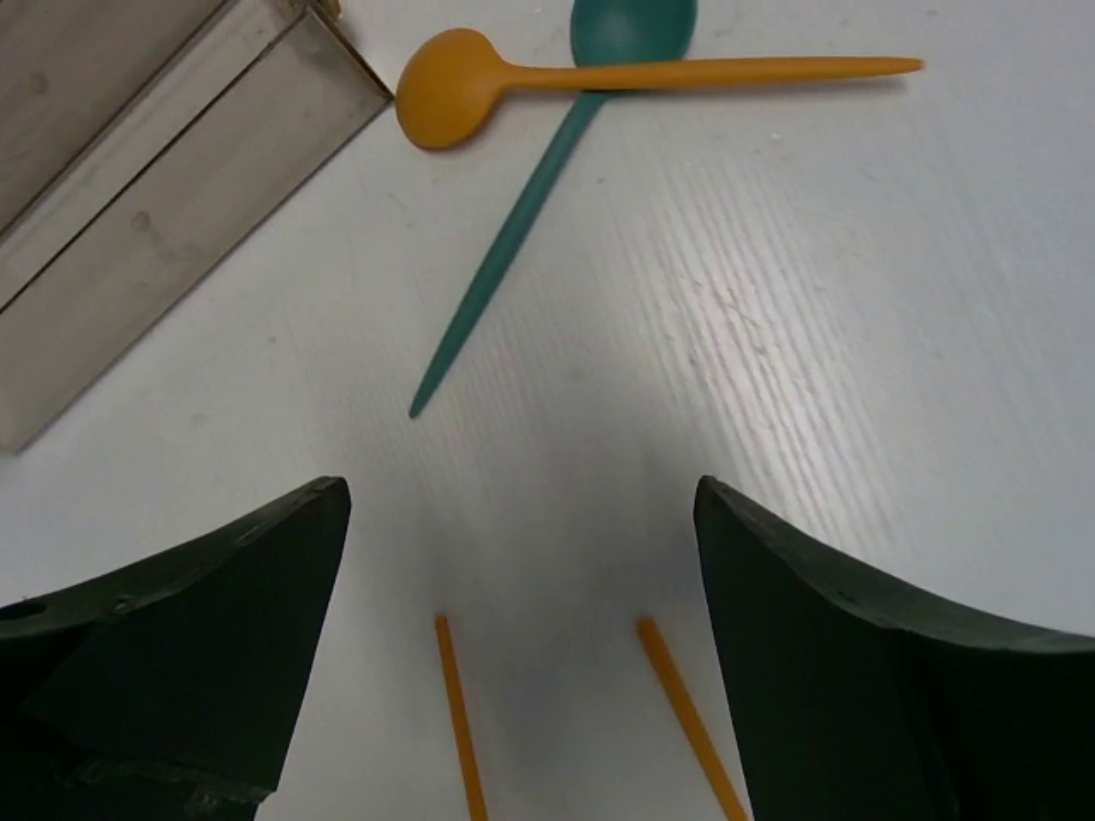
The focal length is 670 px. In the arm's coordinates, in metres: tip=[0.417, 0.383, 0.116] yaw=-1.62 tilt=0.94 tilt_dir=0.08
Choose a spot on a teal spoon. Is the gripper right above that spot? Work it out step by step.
Teal spoon: at (609, 29)
Going straight down, the gripper lands at: (571, 478)
Offset right in the picture ≈ 0.014 m
Offset up in the picture ≈ 0.152 m
Picture right, in the arm's axes = (cos(yaw), sin(yaw)) = (cos(-1.62), sin(-1.62)) = (-0.049, -0.999)
Picture up, in the arm's axes = (-sin(yaw), cos(yaw)) = (0.999, -0.049)
Move = offset right × picture right + offset up × picture up = 0.014 × (-0.049, -0.999) + 0.152 × (0.999, -0.049) = (0.151, -0.021) m
Goal = tip + move = (0.417, 0.383) + (0.151, -0.021) = (0.568, 0.362) m
Distance to move = √(0.151² + (-0.021)²) = 0.152 m
Lined up (within 0.02 m)? 0.152 ≥ 0.02, so no
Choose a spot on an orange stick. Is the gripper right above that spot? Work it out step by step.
Orange stick: at (647, 631)
Going straight down, the gripper lands at: (571, 478)
Offset right in the picture ≈ 0.028 m
Offset up in the picture ≈ -0.053 m
Picture right, in the arm's axes = (cos(yaw), sin(yaw)) = (cos(-1.62), sin(-1.62)) = (-0.049, -0.999)
Picture up, in the arm's axes = (-sin(yaw), cos(yaw)) = (0.999, -0.049)
Move = offset right × picture right + offset up × picture up = 0.028 × (-0.049, -0.999) + (-0.053) × (0.999, -0.049) = (-0.054, -0.025) m
Goal = tip + move = (0.417, 0.383) + (-0.054, -0.025) = (0.363, 0.358) m
Distance to move = √((-0.054)² + (-0.025)²) = 0.060 m
Lined up (within 0.02 m)? 0.060 ≥ 0.02, so no
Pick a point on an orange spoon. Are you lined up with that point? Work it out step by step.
Orange spoon: at (454, 81)
Going straight down, the gripper lands at: (571, 478)
Offset right in the picture ≈ -0.041 m
Offset up in the picture ≈ 0.139 m
Picture right, in the arm's axes = (cos(yaw), sin(yaw)) = (cos(-1.62), sin(-1.62)) = (-0.049, -0.999)
Picture up, in the arm's axes = (-sin(yaw), cos(yaw)) = (0.999, -0.049)
Move = offset right × picture right + offset up × picture up = -0.041 × (-0.049, -0.999) + 0.139 × (0.999, -0.049) = (0.141, 0.034) m
Goal = tip + move = (0.417, 0.383) + (0.141, 0.034) = (0.558, 0.417) m
Distance to move = √(0.141² + 0.034²) = 0.145 m
Lined up (within 0.02 m)? 0.145 ≥ 0.02, so no
